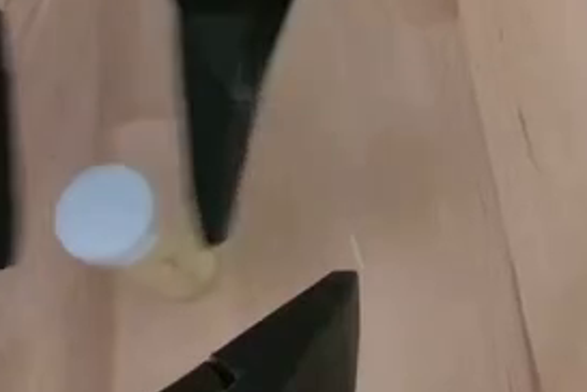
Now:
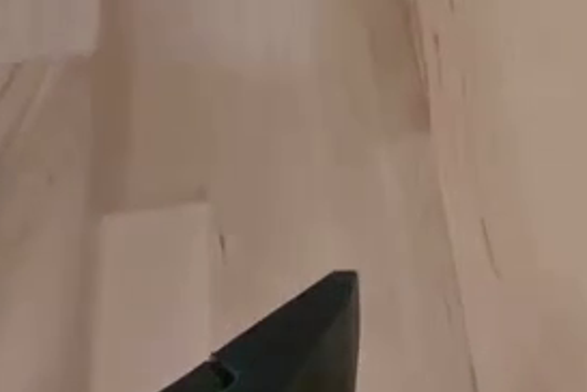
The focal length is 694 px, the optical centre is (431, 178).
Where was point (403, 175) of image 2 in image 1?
[432, 70]
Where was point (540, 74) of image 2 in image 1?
out of view
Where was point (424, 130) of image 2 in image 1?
[454, 20]
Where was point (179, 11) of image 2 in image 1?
out of view
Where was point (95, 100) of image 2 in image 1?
[102, 7]
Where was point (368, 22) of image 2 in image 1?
out of view
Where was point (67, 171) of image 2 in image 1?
[78, 82]
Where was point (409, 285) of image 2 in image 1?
[443, 186]
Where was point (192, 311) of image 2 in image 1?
hidden
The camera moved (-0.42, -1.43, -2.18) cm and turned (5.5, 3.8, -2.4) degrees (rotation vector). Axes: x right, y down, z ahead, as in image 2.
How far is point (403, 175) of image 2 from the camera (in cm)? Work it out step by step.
Same point in image 1: (432, 70)
Lens distortion: small
Corrected for the turn = (432, 70) rotated by (-5.5, -3.8, 2.4) degrees = (389, 136)
Shift in y = 136 - 175 = -39 px
Pixels from centre = 136 - 178 = -42 px
Depth = (focal length * move down - pixels from centre * move ahead) / shift = (694 * (-1.43) - (-42) * (-2.18)) / (-39) = (-992.42 - 91.56) / (-39) = -1083.98 / (-39) = 27.8 cm
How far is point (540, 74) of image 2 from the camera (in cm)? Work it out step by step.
Same point in image 1: out of view, so can't triangulate
Depth by eye ≈ 31.0 cm
